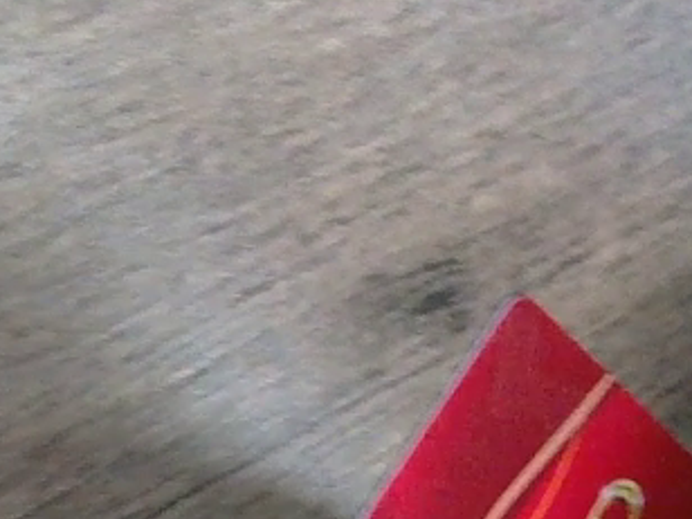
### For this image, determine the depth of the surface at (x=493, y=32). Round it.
approx. 11 centimetres

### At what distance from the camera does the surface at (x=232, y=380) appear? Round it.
approx. 10 centimetres

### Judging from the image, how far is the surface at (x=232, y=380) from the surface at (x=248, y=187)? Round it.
approx. 2 centimetres

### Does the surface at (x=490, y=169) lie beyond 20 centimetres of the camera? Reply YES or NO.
NO

